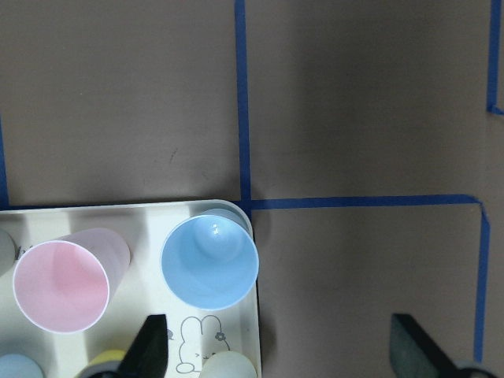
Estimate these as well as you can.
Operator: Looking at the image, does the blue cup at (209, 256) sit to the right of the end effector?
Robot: No
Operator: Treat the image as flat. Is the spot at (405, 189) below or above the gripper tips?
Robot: Above
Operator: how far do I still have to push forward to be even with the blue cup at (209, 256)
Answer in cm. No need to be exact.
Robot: 18
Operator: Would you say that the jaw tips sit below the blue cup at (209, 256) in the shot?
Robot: Yes
